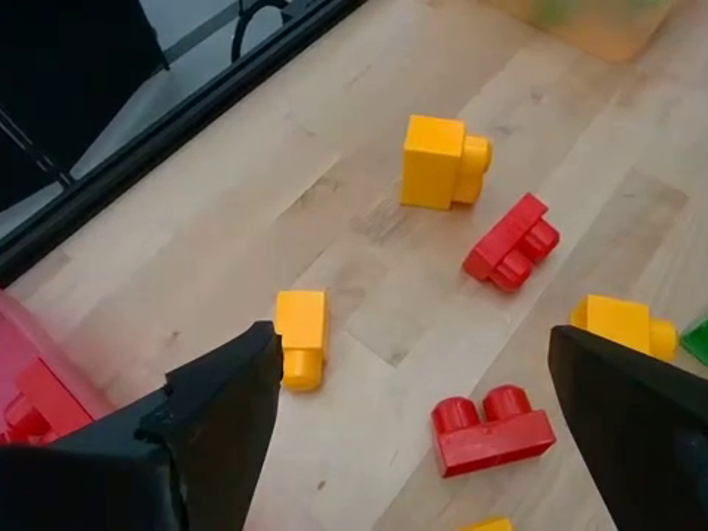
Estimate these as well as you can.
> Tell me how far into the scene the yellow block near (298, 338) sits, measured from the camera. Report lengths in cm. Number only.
29.3
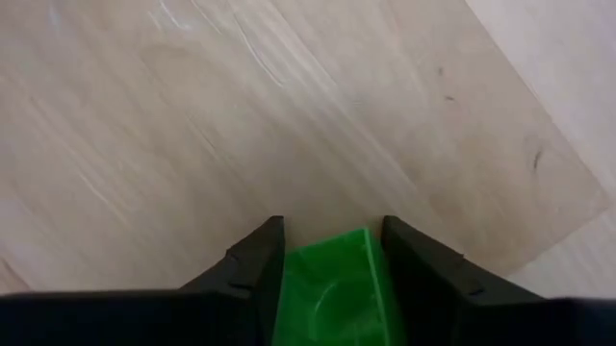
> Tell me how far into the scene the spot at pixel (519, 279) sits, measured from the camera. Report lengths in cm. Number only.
10.9
